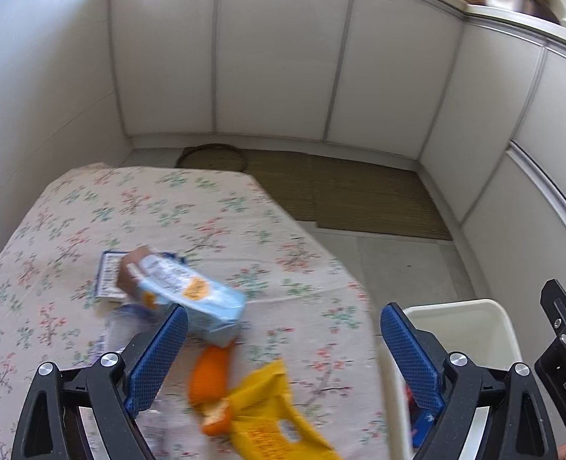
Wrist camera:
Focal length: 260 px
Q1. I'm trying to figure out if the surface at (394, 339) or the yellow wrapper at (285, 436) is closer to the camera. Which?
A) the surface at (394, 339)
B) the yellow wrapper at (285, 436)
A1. A) the surface at (394, 339)

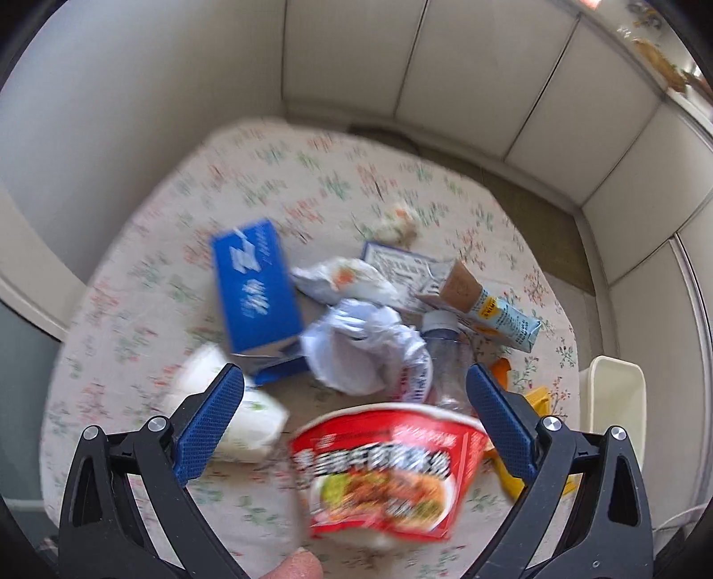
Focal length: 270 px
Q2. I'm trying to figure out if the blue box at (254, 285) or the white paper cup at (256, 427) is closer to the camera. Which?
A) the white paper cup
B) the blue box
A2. A) the white paper cup

